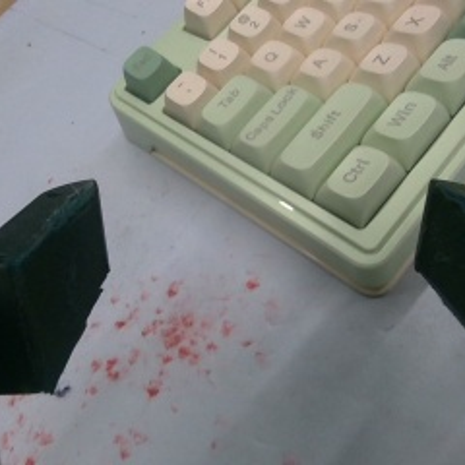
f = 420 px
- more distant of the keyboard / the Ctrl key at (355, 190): The keyboard.
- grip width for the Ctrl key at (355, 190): 2.2 centimeters.
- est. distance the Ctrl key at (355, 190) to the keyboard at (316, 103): 4.0 centimeters.
